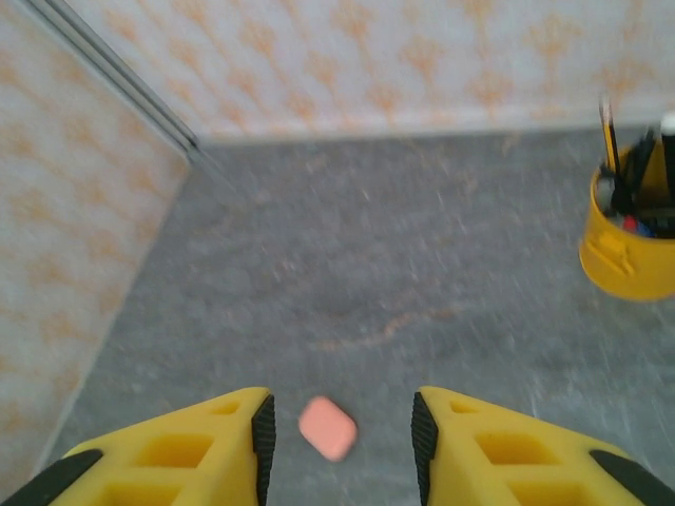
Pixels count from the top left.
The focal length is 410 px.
What's the camera depth reading for the spot at (x=507, y=434)? Round it. Answer in a sentence. The spot at (x=507, y=434) lies at roughly 7 cm from the camera.
How far would I have to move to get from the spot at (x=391, y=20) to the spot at (x=617, y=201) in a straight line? Round it. Answer in a sentence. The direct distance between the spot at (x=391, y=20) and the spot at (x=617, y=201) works out to 32 cm.
Determine whether the spot at (x=391, y=20) is positioned farther from the camera than the spot at (x=617, y=201). Yes
how far is the spot at (x=71, y=412) from the spot at (x=507, y=434) in real life
Round it. Answer in a sentence. The estimated distance from the spot at (x=71, y=412) to the spot at (x=507, y=434) is 70 cm.
what is distance between the spot at (x=642, y=201) and the spot at (x=504, y=357)
Round it. Answer in a sentence. As the crow flies, the spot at (x=642, y=201) to the spot at (x=504, y=357) is 18 cm.
In this picture, how far from the camera is the spot at (x=469, y=105)? Round it. Answer in a sentence. The spot at (x=469, y=105) is at a depth of 55 cm.
Which of these two is further from the camera: the spot at (x=71, y=412), the spot at (x=642, y=201)? Answer in a sentence. Between the spot at (x=71, y=412) and the spot at (x=642, y=201), the object deeper in the scene is the spot at (x=71, y=412).
